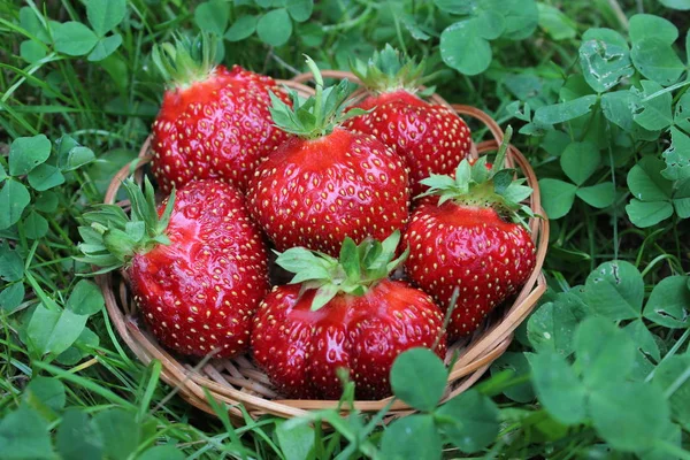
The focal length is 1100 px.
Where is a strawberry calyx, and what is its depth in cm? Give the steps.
Position in the image: (343, 268)
Edges: (292, 278), (408, 253)
Size in the image = √((408 - 292)² + (278 - 253)²) = 119 px
True size ≈ 3.6 cm
Depth = focal length · true size / size in the image = 1100 · 3.6 / 119 = 33.3 cm
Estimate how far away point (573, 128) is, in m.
0.41
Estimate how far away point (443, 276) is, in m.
0.35
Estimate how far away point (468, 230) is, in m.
0.35
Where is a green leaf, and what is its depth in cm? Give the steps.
Position in the image: (629, 414)
Edges: (589, 407), (668, 422)
Size in the image = √((668 - 589)² + (422 - 407)²) = 80 px
True size ≈ 2.0 cm
Depth = focal length · true size / size in the image = 1100 · 2.0 / 80 = 27.5 cm
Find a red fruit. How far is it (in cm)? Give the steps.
Position in the image: (469, 243)
Edges: (460, 335), (483, 158)
Size in the image = √((483 - 460)² + (335 - 158)²) = 178 px
True size ≈ 5.8 cm
Depth = focal length · true size / size in the image = 1100 · 5.8 / 178 = 35.8 cm
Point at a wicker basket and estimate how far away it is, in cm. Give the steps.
Position in the image: (255, 382)
Edges: (138, 358), (542, 261)
Size in the image = √((542 - 138)² + (358 - 261)²) = 415 px
True size ≈ 13.6 cm
Depth = focal length · true size / size in the image = 1100 · 13.6 / 415 = 36.0 cm
